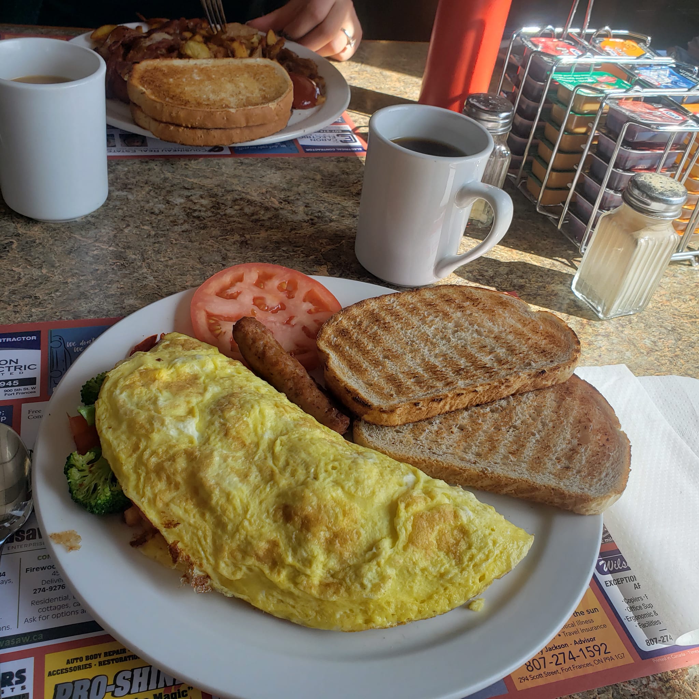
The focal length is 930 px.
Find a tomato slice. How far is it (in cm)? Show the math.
Pixel: (264, 304)
Edge pixels: (191, 301), (336, 312)
Size in the image = √((336 - 191)² + (312 - 301)²) = 145 px
Actual size ≈ 8.2 cm
Distance from the camera = focal length · actual size / size in the image = 930 · 8.2 / 145 = 52.6 cm
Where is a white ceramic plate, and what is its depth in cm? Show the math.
Pixel: (297, 118)
Edge pixels: (108, 99), (347, 103)
Size in the image = √((347 - 108)² + (103 - 99)²) = 239 px
Actual size ≈ 18.3 cm
Distance from the camera = focal length · actual size / size in the image = 930 · 18.3 / 239 = 71.2 cm
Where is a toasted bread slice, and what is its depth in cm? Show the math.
Pixel: (521, 447)
Edge pixels: (356, 439), (630, 452)
Size in the image = √((630 - 356)² + (452 - 439)²) = 274 px
Actual size ≈ 14.0 cm
Distance from the camera = focal length · actual size / size in the image = 930 · 14.0 / 274 = 47.5 cm
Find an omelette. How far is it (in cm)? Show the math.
Pixel: (288, 497)
Edge pixels: (99, 402), (476, 595)
Size in the image = √((476 - 99)² + (595 - 402)²) = 424 px
Actual size ≈ 18.5 cm
Distance from the camera = focal length · actual size / size in the image = 930 · 18.5 / 424 = 40.6 cm
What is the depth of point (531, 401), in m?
0.495
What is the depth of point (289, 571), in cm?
38.8
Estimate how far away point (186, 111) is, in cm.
63.9
